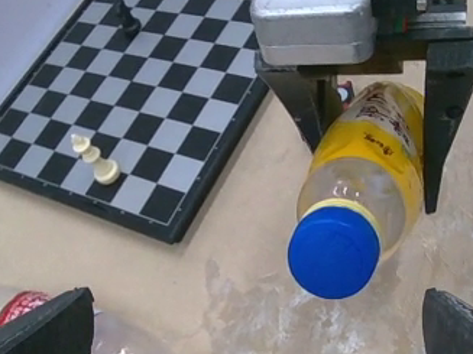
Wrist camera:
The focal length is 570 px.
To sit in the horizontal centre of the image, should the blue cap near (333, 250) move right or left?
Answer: left
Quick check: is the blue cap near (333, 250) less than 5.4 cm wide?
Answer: Yes.
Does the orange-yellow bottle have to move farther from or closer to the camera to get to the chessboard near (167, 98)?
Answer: farther
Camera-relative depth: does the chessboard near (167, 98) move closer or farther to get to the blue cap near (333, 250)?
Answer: closer
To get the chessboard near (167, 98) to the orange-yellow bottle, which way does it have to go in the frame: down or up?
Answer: down
